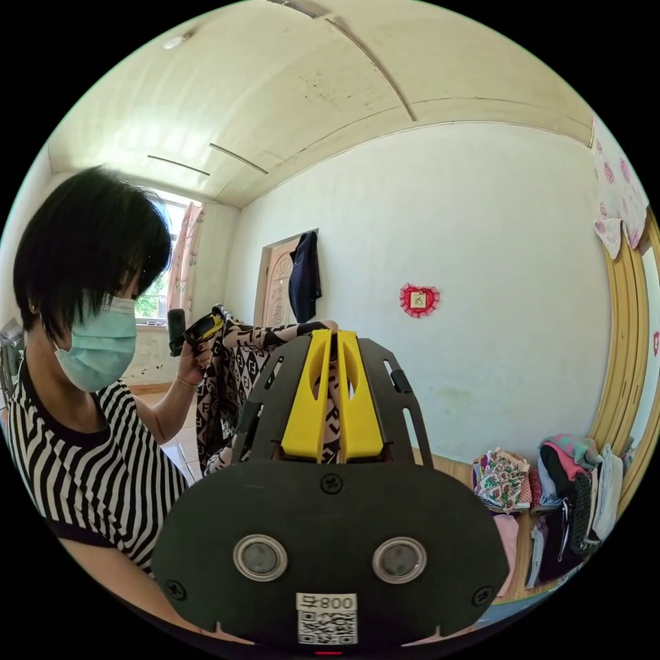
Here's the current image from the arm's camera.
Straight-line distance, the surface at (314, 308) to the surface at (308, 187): 1.62 m.
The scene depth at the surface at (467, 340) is 1.13 m.
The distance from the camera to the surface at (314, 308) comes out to 1.93 m.
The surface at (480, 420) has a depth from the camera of 1.03 m.
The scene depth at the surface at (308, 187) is 2.03 m.
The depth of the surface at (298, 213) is 2.12 m.
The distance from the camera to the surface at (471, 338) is 1.11 m.
